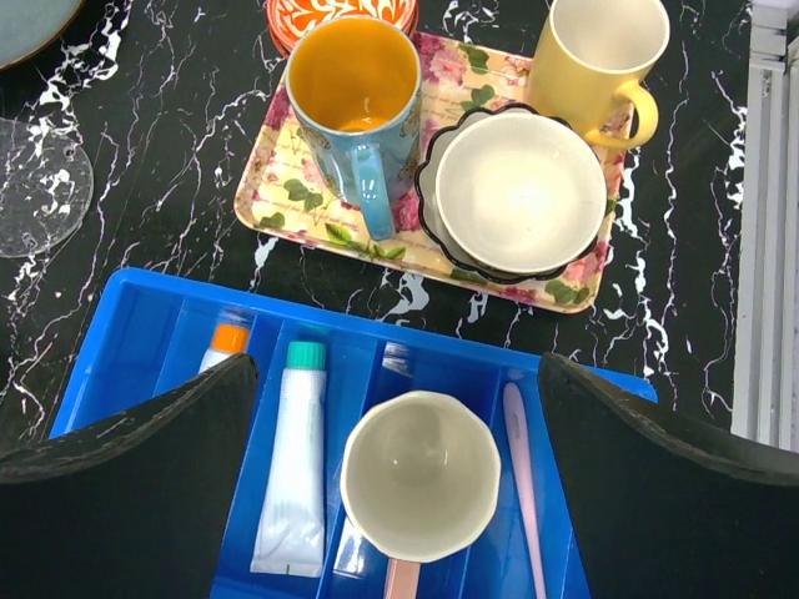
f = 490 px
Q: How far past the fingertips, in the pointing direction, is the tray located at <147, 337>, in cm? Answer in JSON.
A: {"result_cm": 12.5}
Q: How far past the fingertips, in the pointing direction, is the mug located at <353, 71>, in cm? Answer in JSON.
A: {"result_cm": 26.4}
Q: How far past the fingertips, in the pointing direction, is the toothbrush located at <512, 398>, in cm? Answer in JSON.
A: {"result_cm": 9.6}
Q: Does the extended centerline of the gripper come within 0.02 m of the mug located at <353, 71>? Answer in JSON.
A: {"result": false}
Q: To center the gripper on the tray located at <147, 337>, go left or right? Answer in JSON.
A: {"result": "left"}
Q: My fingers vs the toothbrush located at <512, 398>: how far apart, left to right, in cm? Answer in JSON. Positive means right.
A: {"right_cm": 8.1}
